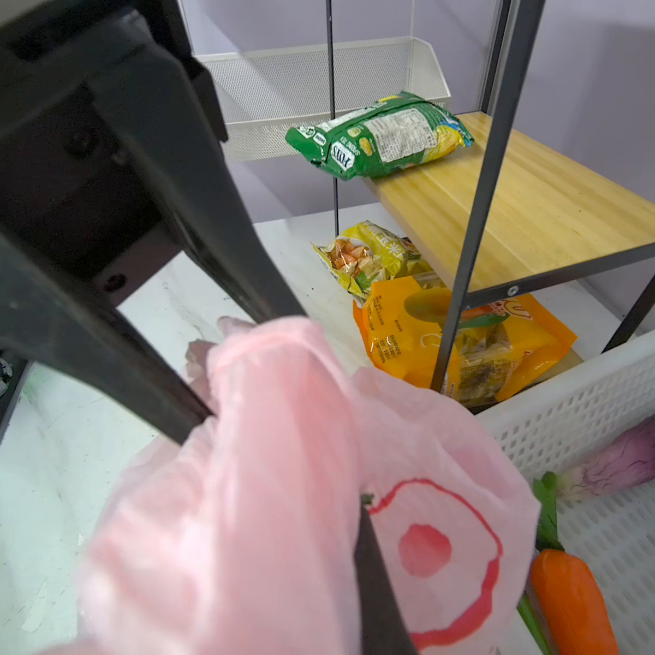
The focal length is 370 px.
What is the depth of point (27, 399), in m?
0.40
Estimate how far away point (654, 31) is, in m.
0.39
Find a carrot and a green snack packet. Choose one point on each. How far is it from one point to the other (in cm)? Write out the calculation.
Carrot: at (565, 585), depth ≈ 23.8 cm
Green snack packet: at (401, 132), depth ≈ 34.3 cm
Gap across the image ≈ 33.6 cm
Depth gap = 34.3 - 23.8 = 10.5 cm
Straight-line distance = sqrt(gap across the image^2 + depth gap^2) = sqrt(33.6^2 + 10.5^2) = 35.2 cm
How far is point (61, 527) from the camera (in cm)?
31.2
